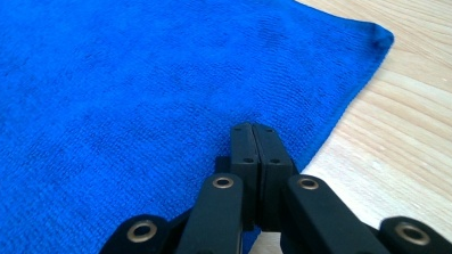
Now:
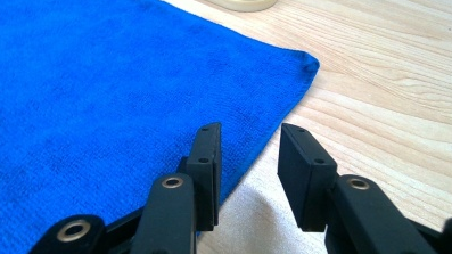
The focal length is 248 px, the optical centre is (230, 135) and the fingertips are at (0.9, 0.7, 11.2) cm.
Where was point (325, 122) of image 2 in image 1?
[392, 110]
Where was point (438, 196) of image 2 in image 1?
out of view
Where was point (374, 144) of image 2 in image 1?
[451, 139]
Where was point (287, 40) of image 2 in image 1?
[345, 9]
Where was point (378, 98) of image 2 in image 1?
out of view
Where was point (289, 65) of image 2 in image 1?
[353, 39]
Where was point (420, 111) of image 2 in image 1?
out of view
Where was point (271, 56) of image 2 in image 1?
[330, 27]
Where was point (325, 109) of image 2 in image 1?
[392, 95]
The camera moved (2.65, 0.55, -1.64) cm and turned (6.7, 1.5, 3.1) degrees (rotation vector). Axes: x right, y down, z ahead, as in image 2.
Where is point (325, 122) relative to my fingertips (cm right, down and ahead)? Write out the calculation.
In image 1: (392, 110)
Lens distortion: small
Corrected for the turn = (392, 110) rotated by (-6.7, -1.5, -3.1) degrees = (381, 131)
Shift in x = 381 − 325 = 56 px
Pixels from centre = 381 − 230 = 151 px
Depth = (focal length × move right − pixels from centre × move ahead) ÷ shift = (248 × 2.65 − 151 × (-1.64)) ÷ 56 = (657.2 − (-247.64)) ÷ 56 = 904.84 ÷ 56 = 16.2 cm
Right of the camera = (x − centre x) × depth ÷ focal length = (325 − 230) × 16.2 ÷ 248 = 6.2 cm
Down from the camera = (y − centre y) × depth ÷ focal length = (122 − 135) × 16.2 ÷ 248 = -0.8 cm
From the fingertips = (right, down, depth) − fingertips = (6.2, -0.8, 16.2) − (0.9, 0.7, 11.2) = (5.3, -1.5, 5.0) cm
If I closed now, would that point be between the fingertips? no
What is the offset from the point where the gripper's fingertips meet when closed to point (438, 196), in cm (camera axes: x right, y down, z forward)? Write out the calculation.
In image 1: out of view, so can't triangulate
Depth by eye ≈ 12.8 cm
Right of the camera ≈ 10.9 cm
Down from the camera ≈ 3.2 cm
From the fingertips = (right, down, depth) − fingertips = (10.9, 3.2, 12.8) − (0.9, 0.7, 11.2) = (10.0, 2.5, 1.6) cm
If I closed now, would that point be between the fingertips? no
